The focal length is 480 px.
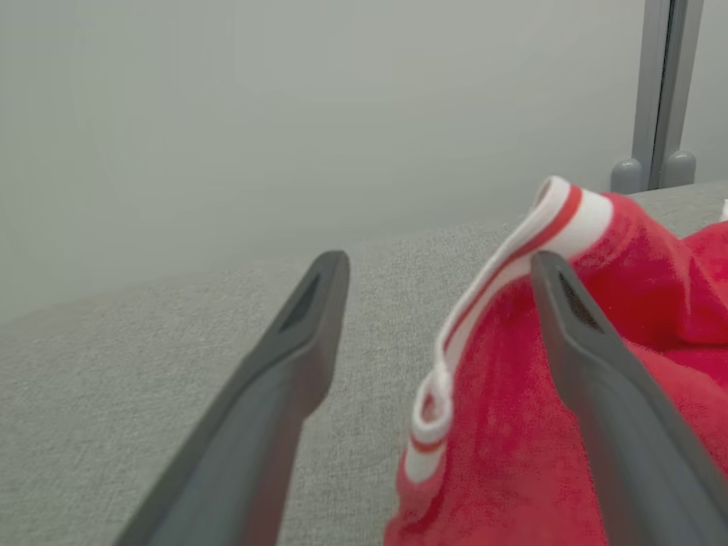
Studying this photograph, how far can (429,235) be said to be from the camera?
32.6cm

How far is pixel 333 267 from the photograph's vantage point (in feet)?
0.33

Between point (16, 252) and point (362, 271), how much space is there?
1.950ft

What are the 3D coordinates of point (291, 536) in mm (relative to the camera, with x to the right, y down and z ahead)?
(-24, 92, 181)

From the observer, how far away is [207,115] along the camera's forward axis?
0.56m

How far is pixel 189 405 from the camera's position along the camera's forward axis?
24.8cm

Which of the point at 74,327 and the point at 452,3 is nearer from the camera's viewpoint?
the point at 74,327

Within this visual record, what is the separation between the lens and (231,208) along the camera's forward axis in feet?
2.08

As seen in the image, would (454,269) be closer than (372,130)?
Yes

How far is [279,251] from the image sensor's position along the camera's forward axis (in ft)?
2.19

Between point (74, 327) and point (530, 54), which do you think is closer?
point (74, 327)

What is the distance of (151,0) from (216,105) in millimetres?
115

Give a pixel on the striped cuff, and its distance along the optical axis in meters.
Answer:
(514,266), 0.110 meters

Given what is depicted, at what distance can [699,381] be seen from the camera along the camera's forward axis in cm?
13.3

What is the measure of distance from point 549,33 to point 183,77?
0.39 metres

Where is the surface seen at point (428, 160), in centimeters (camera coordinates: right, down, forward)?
(7.8, -13.6, 57.3)

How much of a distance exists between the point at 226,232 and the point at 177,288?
314 mm

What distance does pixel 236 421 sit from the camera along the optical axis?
7.3cm
